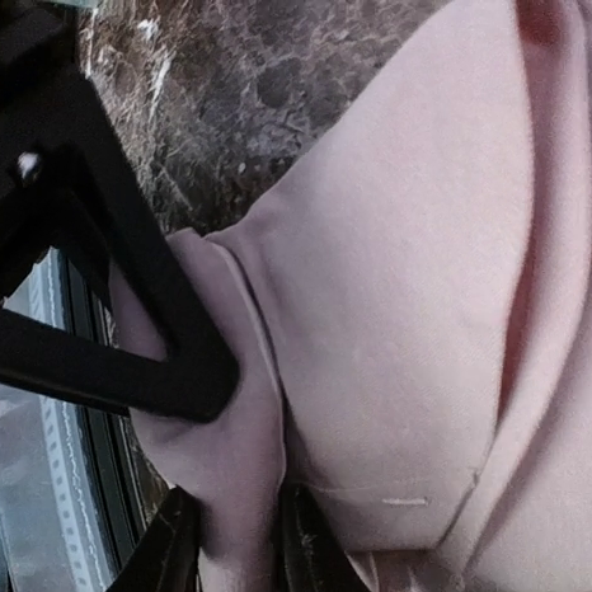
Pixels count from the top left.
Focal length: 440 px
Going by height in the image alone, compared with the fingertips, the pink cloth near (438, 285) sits higher.
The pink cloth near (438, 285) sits 7cm from the gripper's fingertips.
